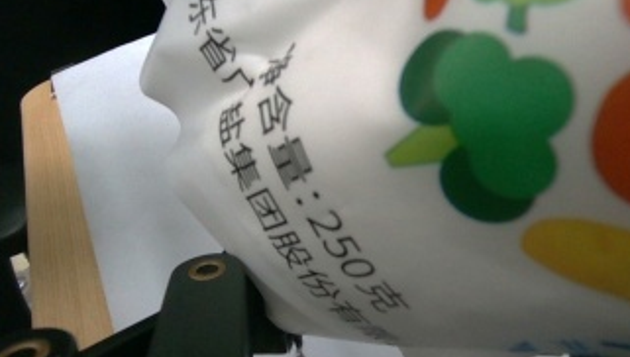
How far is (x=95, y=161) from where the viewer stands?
25.1 cm

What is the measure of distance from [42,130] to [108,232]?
14.2cm

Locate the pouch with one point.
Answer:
[485, 134]

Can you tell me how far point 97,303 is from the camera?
0.595ft

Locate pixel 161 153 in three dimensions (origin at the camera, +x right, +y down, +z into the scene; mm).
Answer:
(-83, -13, 240)

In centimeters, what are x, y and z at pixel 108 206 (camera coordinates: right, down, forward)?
(-10.1, 1.4, 21.9)

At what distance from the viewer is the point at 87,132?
0.277 m

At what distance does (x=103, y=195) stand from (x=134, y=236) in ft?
0.138

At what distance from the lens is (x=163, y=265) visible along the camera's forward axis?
0.603ft

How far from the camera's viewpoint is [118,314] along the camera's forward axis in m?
0.172

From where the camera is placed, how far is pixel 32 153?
28.6cm

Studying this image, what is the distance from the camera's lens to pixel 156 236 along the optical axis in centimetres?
19.7

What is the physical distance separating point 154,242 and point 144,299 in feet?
0.093

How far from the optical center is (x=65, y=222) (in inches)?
8.91
